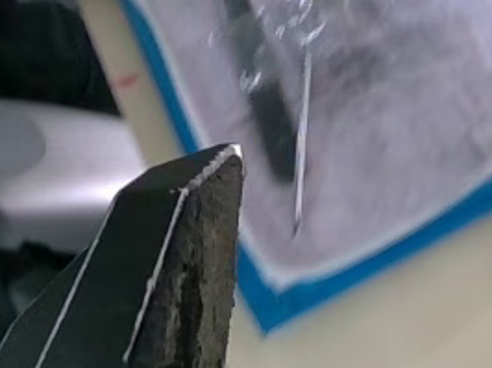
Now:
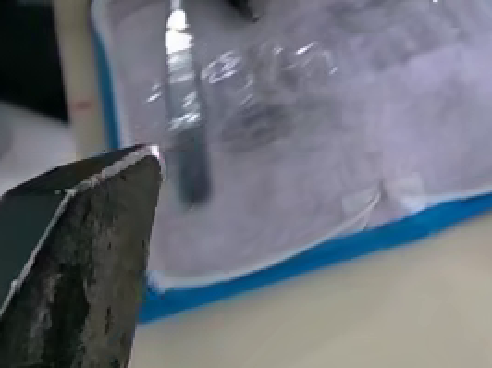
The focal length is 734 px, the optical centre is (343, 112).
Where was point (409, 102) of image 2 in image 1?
out of view
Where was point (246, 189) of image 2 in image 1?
[352, 145]
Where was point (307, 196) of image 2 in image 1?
[430, 140]
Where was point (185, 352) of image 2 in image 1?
[327, 354]
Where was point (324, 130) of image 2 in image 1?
[428, 57]
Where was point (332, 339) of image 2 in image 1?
out of view
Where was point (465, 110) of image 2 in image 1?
out of view
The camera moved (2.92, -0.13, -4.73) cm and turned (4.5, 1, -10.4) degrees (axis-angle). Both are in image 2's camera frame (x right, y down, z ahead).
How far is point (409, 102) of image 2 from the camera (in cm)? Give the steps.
Match in image 1: out of view, so can't triangulate
Depth ≈ 27.1 cm
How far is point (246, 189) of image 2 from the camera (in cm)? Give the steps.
Match in image 1: (352, 145)
Lens distortion: small
With the camera's turn undone = (352, 145) rotated by (-4.5, -1, 10.4) degrees = (328, 203)
Shift in x = 328 - 246 = 82 px
Pixels from centre = 328 - 343 = -15 px
Depth = (focal length * move right - pixels from centre * move ahead) / shift = (734 * 2.92 - (-15) * (-4.73)) / 82 = (2143.28 - 70.95) / 82 = 2072.33 / 82 = 25.3 cm
